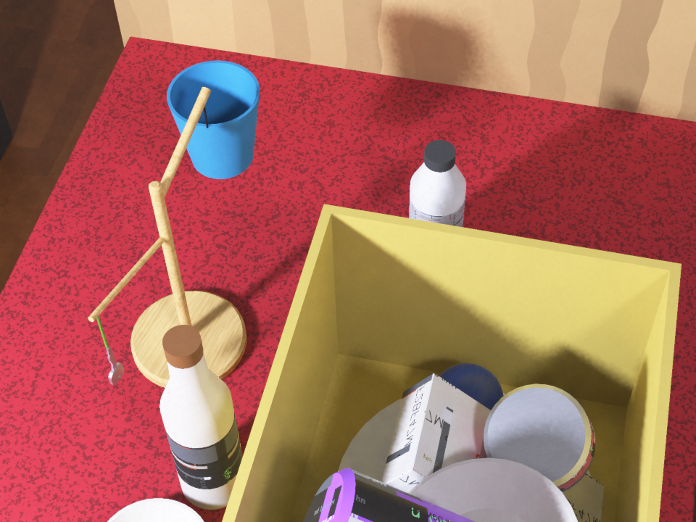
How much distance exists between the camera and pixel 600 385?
3.765ft

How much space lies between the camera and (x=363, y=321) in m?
1.156

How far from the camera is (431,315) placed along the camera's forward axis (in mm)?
1122

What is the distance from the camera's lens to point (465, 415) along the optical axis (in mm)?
1002

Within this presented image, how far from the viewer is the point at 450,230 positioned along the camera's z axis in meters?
1.025

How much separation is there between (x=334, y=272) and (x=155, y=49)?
51.5 cm

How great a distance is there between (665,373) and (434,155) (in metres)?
0.334

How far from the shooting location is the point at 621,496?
3.504 ft

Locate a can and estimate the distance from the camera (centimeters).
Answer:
[541,433], 96.1 centimeters

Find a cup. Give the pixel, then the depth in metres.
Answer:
(222, 105), 1.177 metres

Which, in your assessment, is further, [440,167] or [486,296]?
[440,167]

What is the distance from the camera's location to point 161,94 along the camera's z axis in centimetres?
143.9

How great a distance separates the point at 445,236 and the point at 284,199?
1.140 feet

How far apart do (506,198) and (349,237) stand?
326 mm

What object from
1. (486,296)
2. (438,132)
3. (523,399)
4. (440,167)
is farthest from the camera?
(438,132)

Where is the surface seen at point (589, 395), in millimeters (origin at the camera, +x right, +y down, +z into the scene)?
(230, 128, 1165)

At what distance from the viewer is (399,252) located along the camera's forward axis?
1.059 metres

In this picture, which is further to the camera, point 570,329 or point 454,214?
point 454,214

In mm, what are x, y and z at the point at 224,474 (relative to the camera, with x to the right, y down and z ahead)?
(-108, 187, 1072)
